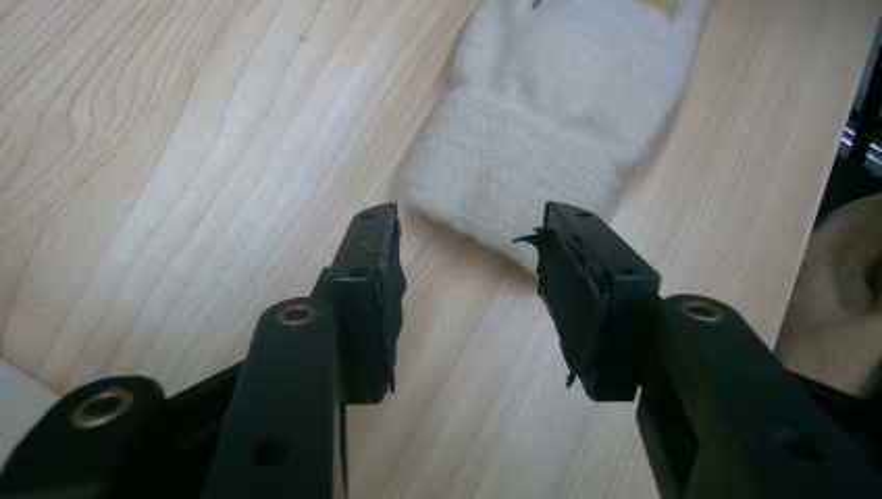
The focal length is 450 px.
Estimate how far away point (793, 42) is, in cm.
22.8
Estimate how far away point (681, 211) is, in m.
0.19
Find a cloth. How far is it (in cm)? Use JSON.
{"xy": [828, 348], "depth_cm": 19.3}
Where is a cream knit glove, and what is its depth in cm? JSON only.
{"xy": [571, 67], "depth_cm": 17.1}
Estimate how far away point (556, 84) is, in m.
0.17
